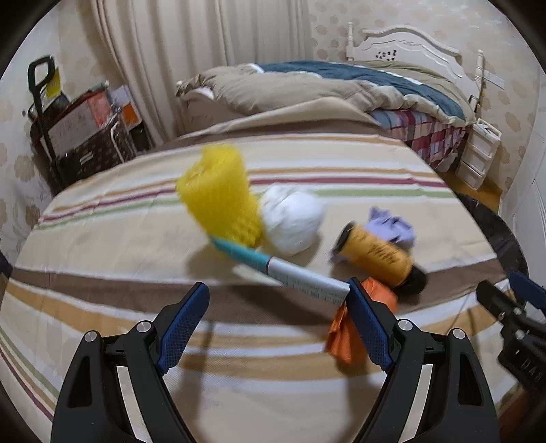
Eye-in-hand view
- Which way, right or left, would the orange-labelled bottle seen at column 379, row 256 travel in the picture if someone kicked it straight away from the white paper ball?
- Right.
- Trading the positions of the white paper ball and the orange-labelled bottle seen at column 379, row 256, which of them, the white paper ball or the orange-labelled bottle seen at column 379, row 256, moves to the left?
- The orange-labelled bottle.
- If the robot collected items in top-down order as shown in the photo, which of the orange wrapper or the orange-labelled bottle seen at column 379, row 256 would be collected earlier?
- The orange-labelled bottle.
